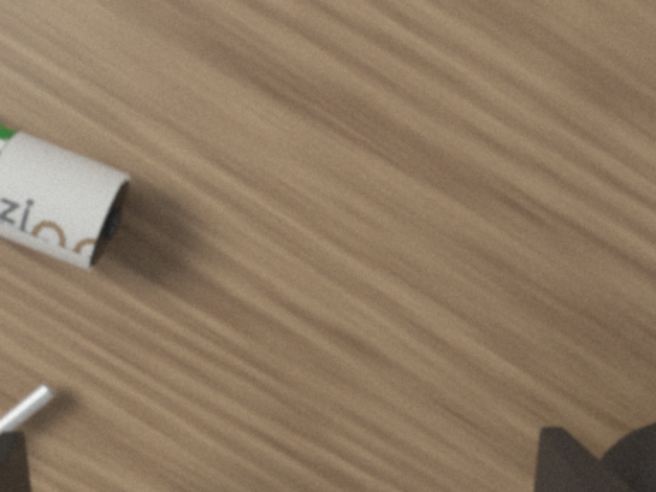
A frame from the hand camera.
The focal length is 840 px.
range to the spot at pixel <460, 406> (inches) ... 7
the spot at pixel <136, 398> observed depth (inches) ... 7
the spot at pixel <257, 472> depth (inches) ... 7
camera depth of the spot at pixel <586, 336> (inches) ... 7
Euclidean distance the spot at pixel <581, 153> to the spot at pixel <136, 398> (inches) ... 4
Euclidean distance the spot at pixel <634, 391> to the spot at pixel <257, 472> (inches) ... 3
